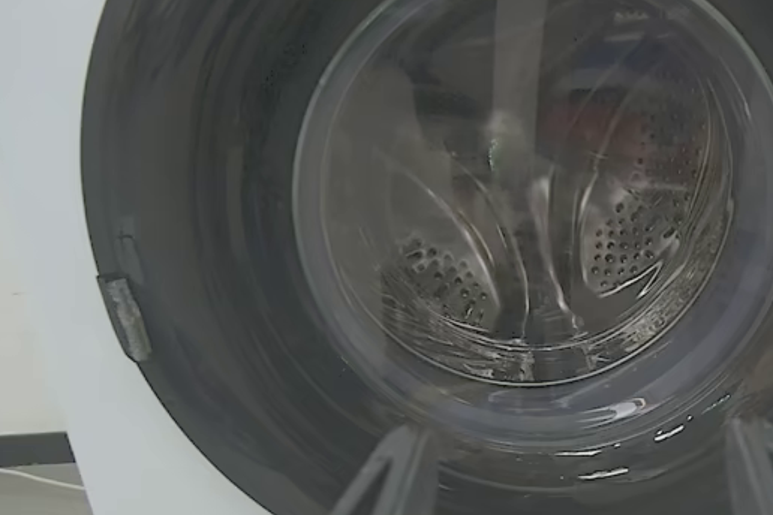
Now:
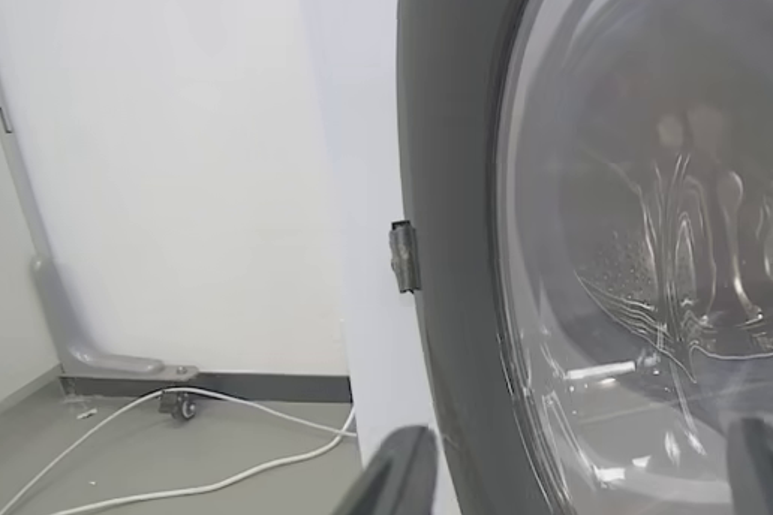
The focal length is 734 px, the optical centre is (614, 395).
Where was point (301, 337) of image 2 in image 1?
[70, 389]
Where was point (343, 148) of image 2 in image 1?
[24, 179]
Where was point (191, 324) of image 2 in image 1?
out of view
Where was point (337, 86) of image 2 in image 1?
[5, 102]
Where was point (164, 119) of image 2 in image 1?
out of view
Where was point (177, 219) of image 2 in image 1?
out of view
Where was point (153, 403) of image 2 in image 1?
out of view
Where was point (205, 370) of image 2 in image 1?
out of view
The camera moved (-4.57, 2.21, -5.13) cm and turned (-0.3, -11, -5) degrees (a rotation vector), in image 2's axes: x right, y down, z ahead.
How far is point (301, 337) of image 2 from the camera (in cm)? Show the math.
Match in image 1: (70, 389)
Lens distortion: too large to triangulate
Depth ≈ 120.8 cm
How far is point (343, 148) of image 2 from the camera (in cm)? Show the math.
Match in image 1: (24, 179)
Lens distortion: too large to triangulate
Depth ≈ 48.0 cm
